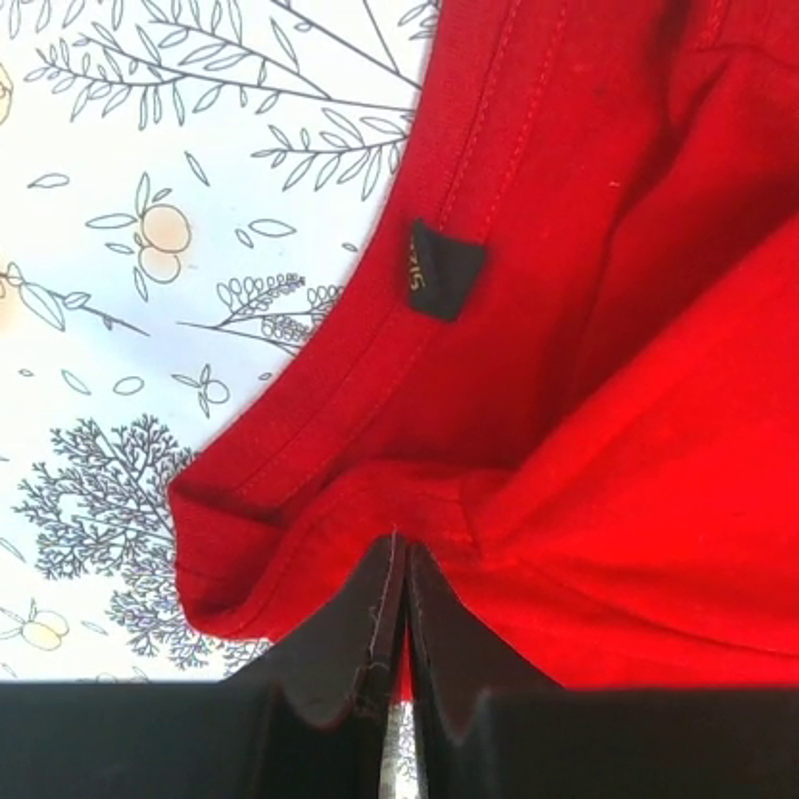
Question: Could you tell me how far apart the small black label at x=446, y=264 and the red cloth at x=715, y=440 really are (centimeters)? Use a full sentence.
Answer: The actual distance between the small black label at x=446, y=264 and the red cloth at x=715, y=440 is close to 7.3 cm.

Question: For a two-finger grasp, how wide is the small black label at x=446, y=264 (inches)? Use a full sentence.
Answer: Width-wise, the small black label at x=446, y=264 comes in at 0.5 in.

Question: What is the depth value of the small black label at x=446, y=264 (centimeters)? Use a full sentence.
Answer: From the viewpoint of this photo, the small black label at x=446, y=264 is 15.4 cm away.

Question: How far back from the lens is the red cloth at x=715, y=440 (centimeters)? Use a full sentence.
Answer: The camera is separated from the red cloth at x=715, y=440 by 17.0 cm.

